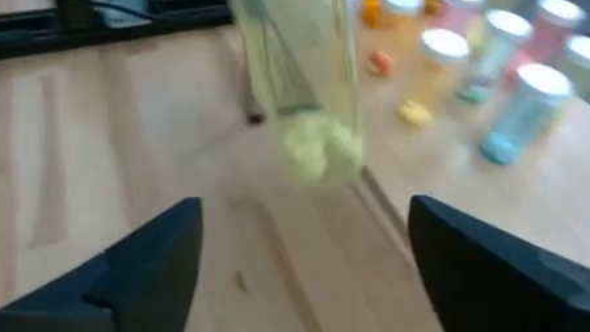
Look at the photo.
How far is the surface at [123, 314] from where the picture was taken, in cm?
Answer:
6.2 centimetres
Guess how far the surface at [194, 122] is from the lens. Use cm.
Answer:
46.7 centimetres
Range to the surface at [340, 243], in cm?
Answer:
39.0 centimetres
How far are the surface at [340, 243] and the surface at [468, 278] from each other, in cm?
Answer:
31.1 centimetres
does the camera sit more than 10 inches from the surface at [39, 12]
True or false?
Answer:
true
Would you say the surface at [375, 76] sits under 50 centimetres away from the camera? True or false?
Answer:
true
